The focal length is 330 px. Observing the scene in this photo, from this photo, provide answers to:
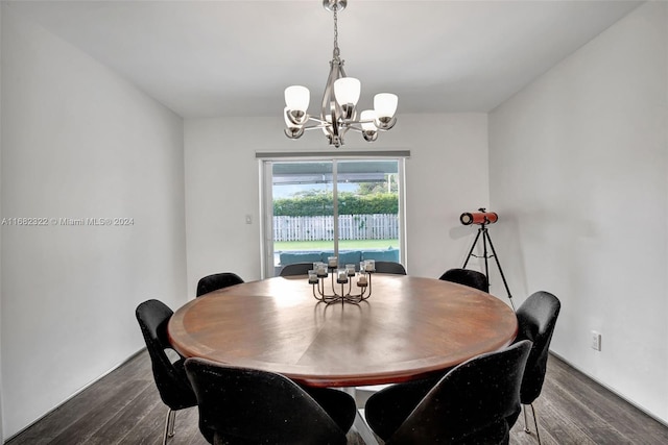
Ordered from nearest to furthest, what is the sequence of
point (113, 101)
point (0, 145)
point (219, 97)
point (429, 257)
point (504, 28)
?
point (0, 145) < point (504, 28) < point (113, 101) < point (219, 97) < point (429, 257)

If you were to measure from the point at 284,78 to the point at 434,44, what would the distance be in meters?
1.22

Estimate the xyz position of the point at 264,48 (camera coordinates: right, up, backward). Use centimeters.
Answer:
(-48, 121, -229)

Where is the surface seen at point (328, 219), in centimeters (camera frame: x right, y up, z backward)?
(-7, 4, -399)

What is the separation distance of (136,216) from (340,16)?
2338 millimetres

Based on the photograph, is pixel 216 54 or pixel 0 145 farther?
pixel 216 54

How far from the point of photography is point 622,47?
2.04m

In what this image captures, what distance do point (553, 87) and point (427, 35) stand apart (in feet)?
4.22

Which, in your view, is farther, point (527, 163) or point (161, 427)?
point (527, 163)

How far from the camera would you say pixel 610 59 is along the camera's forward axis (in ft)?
7.02

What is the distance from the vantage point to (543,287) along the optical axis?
2869 millimetres

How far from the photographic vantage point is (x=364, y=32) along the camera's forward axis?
2117mm

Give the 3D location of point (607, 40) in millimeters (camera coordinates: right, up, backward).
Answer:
(1782, 1188, -2143)

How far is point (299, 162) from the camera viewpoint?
156 inches

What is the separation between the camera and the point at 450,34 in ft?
7.09

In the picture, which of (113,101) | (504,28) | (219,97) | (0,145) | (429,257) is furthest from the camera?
(429,257)

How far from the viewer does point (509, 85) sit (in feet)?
9.96

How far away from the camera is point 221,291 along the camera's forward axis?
2.03m

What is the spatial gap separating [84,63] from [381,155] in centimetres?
278

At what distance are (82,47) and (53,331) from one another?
75.1 inches

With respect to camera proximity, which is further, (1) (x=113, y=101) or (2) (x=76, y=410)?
(1) (x=113, y=101)

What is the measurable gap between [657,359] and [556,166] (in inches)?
57.9

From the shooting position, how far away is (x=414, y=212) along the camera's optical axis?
3.86 m
